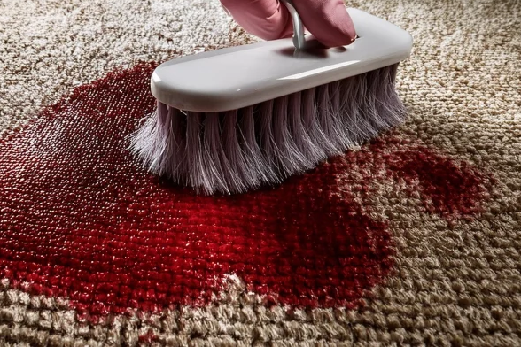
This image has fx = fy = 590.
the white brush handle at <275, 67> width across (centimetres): 4.7
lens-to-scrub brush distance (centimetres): 30.5
